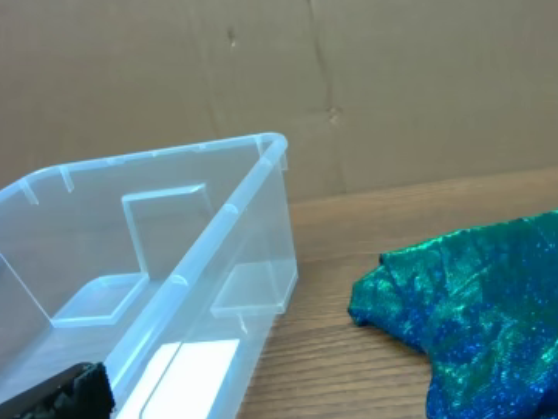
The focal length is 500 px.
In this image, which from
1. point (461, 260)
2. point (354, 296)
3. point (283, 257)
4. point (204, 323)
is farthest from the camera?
point (283, 257)

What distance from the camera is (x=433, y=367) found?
0.306 m

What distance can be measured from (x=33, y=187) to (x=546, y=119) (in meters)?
0.567

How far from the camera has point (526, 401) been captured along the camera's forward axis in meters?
0.257

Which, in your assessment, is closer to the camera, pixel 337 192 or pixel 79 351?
pixel 79 351

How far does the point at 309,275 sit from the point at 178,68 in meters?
0.319

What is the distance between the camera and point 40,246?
53.1cm

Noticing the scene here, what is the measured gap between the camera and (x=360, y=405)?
0.330 metres

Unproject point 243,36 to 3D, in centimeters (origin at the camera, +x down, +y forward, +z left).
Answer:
(-20.6, 60.6, 4.0)

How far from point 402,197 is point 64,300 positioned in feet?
1.275

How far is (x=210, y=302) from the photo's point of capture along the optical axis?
322mm

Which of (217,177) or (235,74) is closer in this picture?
(217,177)

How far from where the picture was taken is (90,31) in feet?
2.105

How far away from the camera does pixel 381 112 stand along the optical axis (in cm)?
60.4

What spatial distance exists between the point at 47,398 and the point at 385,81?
1.851 feet

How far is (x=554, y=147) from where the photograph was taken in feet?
1.863

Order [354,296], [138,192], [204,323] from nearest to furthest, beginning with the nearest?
[204,323] → [354,296] → [138,192]

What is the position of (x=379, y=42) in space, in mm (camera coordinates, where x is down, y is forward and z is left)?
(-195, 574, -118)

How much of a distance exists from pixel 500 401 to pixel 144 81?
21.80 inches

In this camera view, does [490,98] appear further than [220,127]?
No

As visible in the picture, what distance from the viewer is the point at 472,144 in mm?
591

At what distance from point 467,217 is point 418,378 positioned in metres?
0.234

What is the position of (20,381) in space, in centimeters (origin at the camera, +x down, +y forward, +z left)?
(14.5, 45.3, 21.6)
